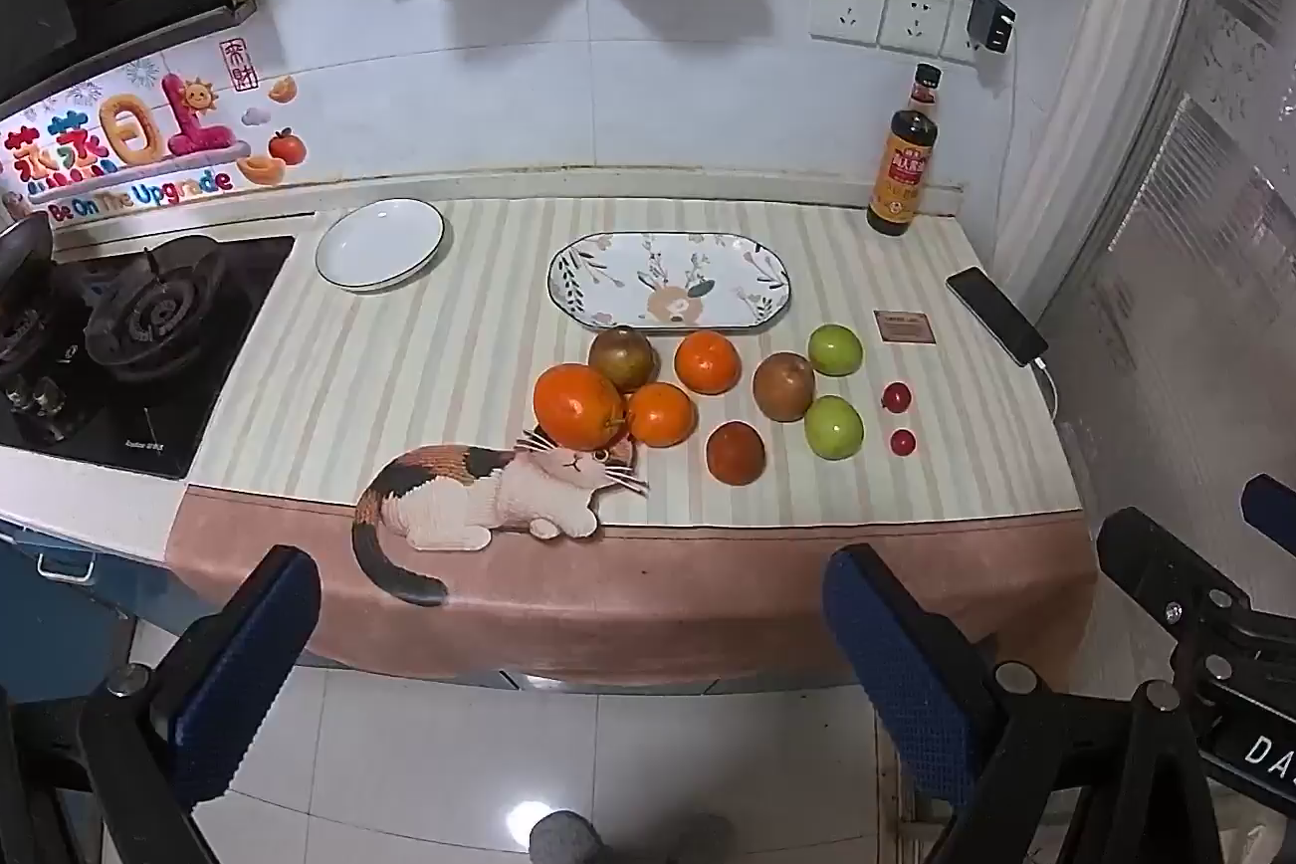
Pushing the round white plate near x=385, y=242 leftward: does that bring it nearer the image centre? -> no
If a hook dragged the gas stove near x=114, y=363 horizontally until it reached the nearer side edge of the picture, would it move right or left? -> left
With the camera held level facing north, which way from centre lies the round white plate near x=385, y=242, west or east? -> west
